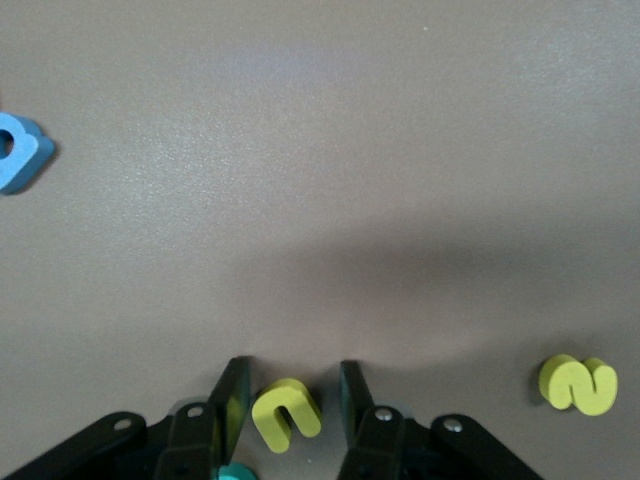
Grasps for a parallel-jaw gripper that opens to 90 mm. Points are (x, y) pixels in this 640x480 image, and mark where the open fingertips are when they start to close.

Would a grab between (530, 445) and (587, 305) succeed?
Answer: Yes

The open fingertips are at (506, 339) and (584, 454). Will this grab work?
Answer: No

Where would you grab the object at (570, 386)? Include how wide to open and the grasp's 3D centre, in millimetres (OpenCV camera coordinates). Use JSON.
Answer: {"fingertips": [[568, 432], [580, 329]], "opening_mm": 41, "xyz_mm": [98, 54, 149]}

